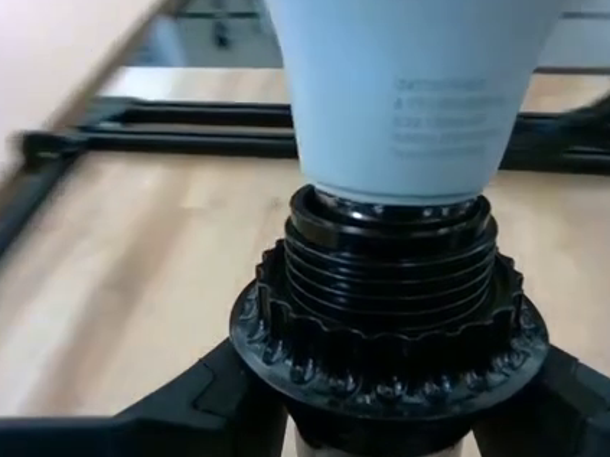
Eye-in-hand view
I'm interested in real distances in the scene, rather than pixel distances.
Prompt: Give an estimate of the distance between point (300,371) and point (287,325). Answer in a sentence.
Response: Between point (300,371) and point (287,325), the distance is 0.3 inches.

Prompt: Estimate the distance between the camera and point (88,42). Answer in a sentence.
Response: The depth at point (88,42) is 31.2 inches.

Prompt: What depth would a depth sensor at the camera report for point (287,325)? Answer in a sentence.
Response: The distance from the camera to point (287,325) is 2.9 inches.

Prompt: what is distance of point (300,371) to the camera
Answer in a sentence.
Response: The camera sees point (300,371) at a depth of 2.8 inches.

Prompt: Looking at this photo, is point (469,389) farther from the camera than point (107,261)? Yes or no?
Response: no

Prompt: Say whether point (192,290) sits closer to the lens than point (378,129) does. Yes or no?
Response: no

